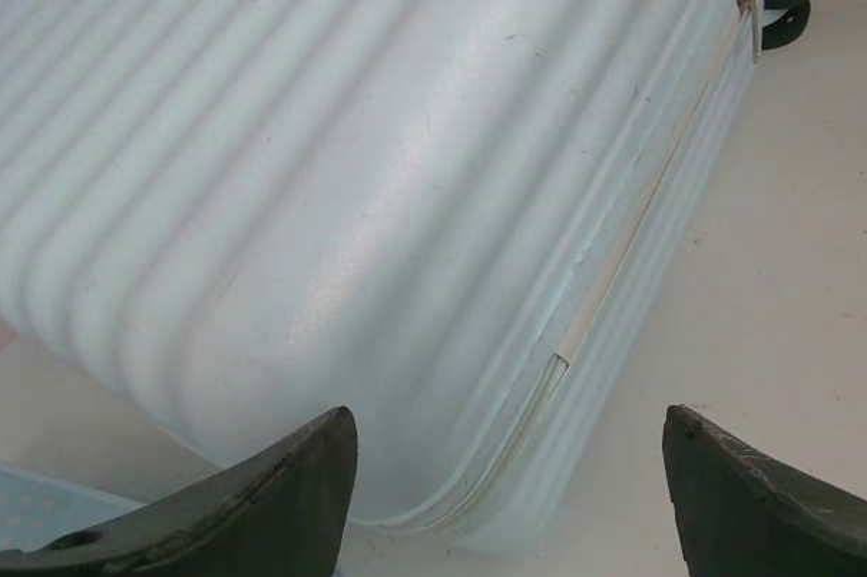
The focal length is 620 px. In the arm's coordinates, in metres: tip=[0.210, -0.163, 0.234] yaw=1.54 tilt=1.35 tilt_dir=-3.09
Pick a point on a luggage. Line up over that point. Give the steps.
Luggage: pixel (308, 208)
Going straight down, the gripper lands at: (644, 548)
Error right in the picture ≈ -0.057 m
Error up in the picture ≈ 0.065 m
Picture right, in the arm's axes = (cos(yaw), sin(yaw)) = (cos(1.54), sin(1.54)) = (0.031, 1.000)
Picture up, in the arm's axes = (-sin(yaw), cos(yaw)) = (-1.000, 0.031)
Move = error right × picture right + error up × picture up = -0.057 × (0.031, 1.000) + 0.065 × (-1.000, 0.031) = (-0.067, -0.055) m
Goal = tip + move = (0.210, -0.163) + (-0.067, -0.055) = (0.143, -0.218) m
Distance to move = √((-0.067)² + (-0.055)²) = 0.087 m
Lined up already (within 0.02 m)? 0.087 ≥ 0.02, so no
